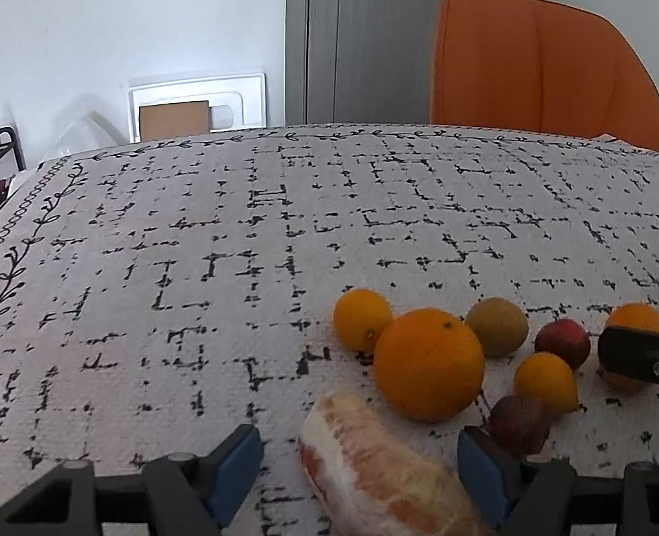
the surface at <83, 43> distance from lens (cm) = 136.4
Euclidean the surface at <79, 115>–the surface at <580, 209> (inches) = 66.3
